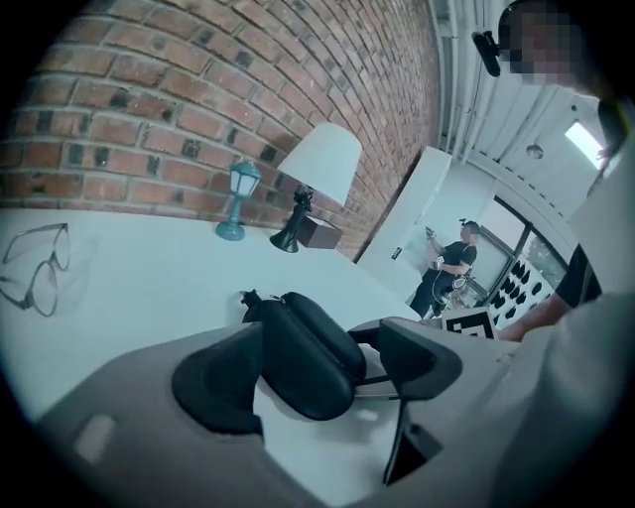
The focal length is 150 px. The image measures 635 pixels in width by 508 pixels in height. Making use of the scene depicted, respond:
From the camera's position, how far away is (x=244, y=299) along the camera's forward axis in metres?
0.19

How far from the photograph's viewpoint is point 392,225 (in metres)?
1.34

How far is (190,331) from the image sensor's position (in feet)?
0.42

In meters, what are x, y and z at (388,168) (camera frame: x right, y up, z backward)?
(0.494, 0.576, -0.948)

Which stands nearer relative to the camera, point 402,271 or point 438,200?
point 402,271

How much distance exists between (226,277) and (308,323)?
0.536 ft

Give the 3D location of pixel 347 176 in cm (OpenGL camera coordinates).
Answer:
(7.3, 18.7, -36.2)

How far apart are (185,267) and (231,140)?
0.30m

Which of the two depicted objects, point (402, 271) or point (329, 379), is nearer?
point (329, 379)

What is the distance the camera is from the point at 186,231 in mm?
268

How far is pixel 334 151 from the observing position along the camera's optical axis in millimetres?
318

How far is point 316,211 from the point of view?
681 millimetres

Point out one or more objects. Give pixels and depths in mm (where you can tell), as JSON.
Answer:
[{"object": "case", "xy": [309, 352], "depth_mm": 142}, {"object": "person", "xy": [451, 263]}]

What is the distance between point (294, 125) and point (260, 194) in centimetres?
23.5

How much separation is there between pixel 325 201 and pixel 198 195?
1.700 feet

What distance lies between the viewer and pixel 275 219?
0.54m

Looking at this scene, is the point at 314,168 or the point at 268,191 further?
the point at 268,191

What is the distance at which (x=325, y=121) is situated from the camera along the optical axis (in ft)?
1.38
